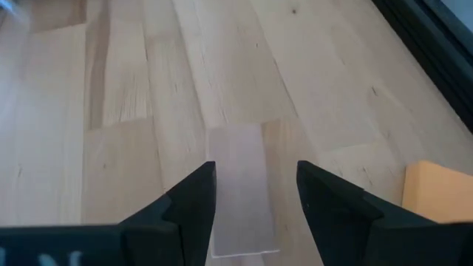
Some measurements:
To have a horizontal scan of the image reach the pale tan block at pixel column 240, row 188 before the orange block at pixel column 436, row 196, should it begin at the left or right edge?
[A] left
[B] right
[A] left
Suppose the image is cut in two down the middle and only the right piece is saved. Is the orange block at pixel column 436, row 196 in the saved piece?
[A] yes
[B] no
[A] yes
